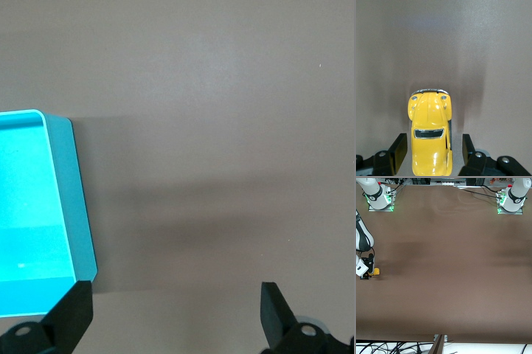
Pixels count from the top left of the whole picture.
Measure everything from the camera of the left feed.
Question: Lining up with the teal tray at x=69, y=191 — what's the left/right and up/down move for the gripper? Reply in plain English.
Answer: In the plane perpendicular to the gripper's axis, the tool must move to align with the teal tray at x=69, y=191 by 19.4 cm to the left and 1.8 cm up.

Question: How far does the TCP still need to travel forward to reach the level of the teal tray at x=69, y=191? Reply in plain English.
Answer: Depth-wise, along the approach, the teal tray at x=69, y=191 lies in front of the fingers by 29.7 cm.

